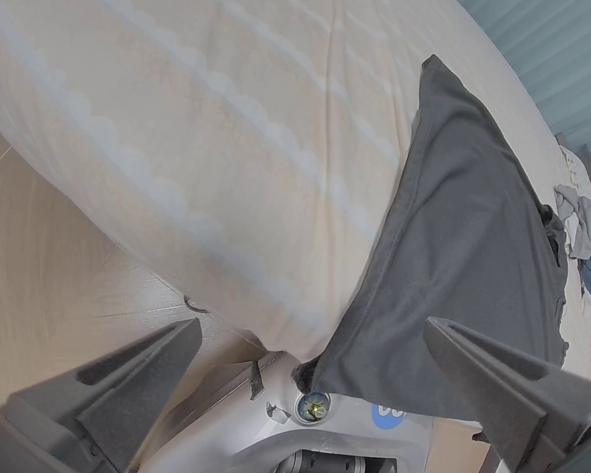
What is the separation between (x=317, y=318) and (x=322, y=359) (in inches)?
1.20

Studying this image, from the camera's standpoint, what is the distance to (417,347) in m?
0.172

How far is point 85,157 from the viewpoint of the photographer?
115mm

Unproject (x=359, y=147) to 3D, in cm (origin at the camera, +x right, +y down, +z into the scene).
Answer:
(5.0, -7.0, 18.1)

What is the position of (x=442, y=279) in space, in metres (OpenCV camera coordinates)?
(0.125, 0.040, 0.189)

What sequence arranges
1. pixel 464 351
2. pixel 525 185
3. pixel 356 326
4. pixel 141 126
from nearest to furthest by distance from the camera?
pixel 464 351, pixel 141 126, pixel 356 326, pixel 525 185

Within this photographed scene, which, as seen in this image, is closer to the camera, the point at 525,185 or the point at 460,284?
the point at 460,284

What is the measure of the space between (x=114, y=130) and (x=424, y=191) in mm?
239

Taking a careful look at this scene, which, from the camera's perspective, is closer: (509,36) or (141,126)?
(141,126)

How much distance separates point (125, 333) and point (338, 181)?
0.528 m

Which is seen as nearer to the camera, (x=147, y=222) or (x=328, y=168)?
(x=147, y=222)

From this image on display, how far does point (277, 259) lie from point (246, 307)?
0.037m

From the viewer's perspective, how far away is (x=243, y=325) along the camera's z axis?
16.6cm

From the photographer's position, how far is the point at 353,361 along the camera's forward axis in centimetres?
16.0

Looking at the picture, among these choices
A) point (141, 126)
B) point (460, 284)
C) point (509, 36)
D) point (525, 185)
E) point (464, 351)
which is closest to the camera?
point (464, 351)

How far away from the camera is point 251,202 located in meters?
0.141

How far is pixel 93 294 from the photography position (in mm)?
428

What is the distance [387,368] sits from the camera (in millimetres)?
166

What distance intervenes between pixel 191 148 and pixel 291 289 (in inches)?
3.99

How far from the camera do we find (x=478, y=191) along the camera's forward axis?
24.7 cm

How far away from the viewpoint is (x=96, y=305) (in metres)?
0.427

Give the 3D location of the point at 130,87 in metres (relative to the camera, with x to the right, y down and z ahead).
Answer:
(-0.103, -0.087, 0.116)

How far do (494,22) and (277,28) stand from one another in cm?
159.0
